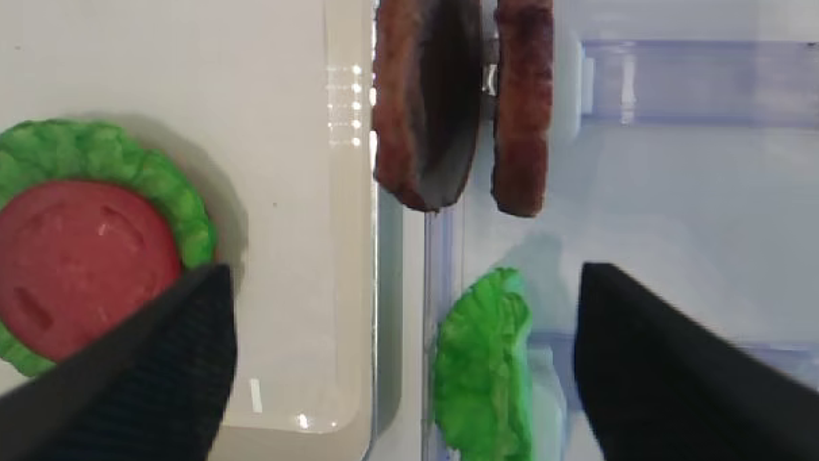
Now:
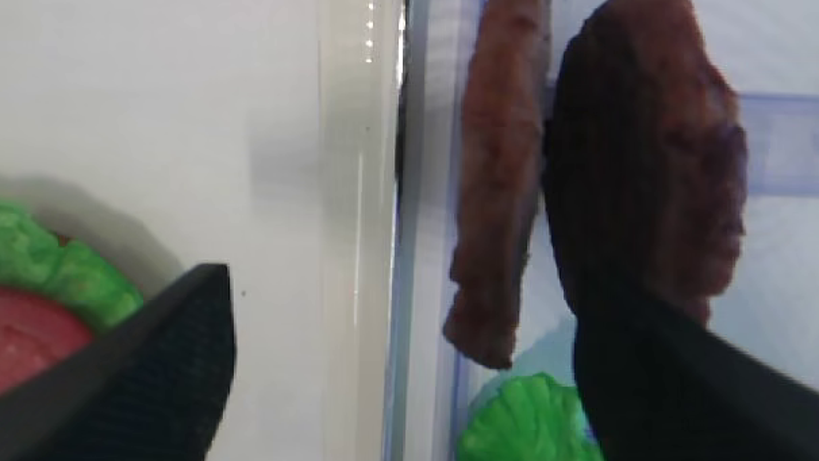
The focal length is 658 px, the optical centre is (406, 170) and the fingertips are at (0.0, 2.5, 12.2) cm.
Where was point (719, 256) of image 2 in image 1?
[536, 96]
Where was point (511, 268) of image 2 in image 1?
[405, 114]
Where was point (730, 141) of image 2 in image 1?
[536, 15]
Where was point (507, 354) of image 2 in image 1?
[416, 185]
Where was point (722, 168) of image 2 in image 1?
[530, 32]
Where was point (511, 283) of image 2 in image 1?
[407, 126]
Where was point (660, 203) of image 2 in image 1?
[499, 65]
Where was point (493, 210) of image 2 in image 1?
[388, 72]
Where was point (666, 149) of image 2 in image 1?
[499, 26]
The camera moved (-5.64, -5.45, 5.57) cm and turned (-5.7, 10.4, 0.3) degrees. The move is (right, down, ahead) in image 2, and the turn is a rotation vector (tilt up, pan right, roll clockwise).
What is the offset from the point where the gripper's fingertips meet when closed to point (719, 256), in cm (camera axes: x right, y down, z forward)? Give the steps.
Match in image 1: (536, 96)
Lens distortion: small
With the camera's turn undone = (536, 96) rotated by (5.7, -10.4, -0.3) degrees = (415, 30)
Shift in x = 415 - 719 = -304 px
Pixels from centre = 415 - 406 = 9 px
Depth = (focal length * move right - pixels from centre * move ahead) / shift = (658 * (-5.64) - 9 * 5.57) / (-304) = (-3711.12 - 50.13) / (-304) = -3761.25 / (-304) = 12.4 cm
Right of the camera = (x - centre x) * depth / focal length = (719 - 406) * 12.4 / 658 = 5.9 cm
Down from the camera = (y - centre y) * depth / focal length = (256 - 170) * 12.4 / 658 = 1.6 cm
From the fingertips = (right, down, depth) - fingertips = (5.9, 1.6, 12.4) - (0.0, 2.5, 12.2) = (5.9, -0.9, 0.2) cm
Between the fingers? no
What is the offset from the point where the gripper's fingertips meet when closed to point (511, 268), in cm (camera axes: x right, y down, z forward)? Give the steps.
Match in image 1: (405, 114)
Lens distortion: small
With the camera's turn undone = (405, 114) rotated by (5.7, -10.4, -0.3) degrees = (283, 46)
Shift in x = 283 - 511 = -228 px
Pixels from centre = 283 - 406 = -123 px
Depth = (focal length * move right - pixels from centre * move ahead) / shift = (658 * (-5.64) - (-123) * 5.57) / (-228) = (-3711.12 - (-685.11)) / (-228) = -3026.01 / (-228) = 13.3 cm
Right of the camera = (x - centre x) * depth / focal length = (511 - 406) * 13.3 / 658 = 2.1 cm
Down from the camera = (y - centre y) * depth / focal length = (268 - 170) * 13.3 / 658 = 2.0 cm
From the fingertips = (right, down, depth) - fingertips = (2.1, 2.0, 13.3) - (0.0, 2.5, 12.2) = (2.1, -0.5, 1.1) cm
Between the fingers? maybe
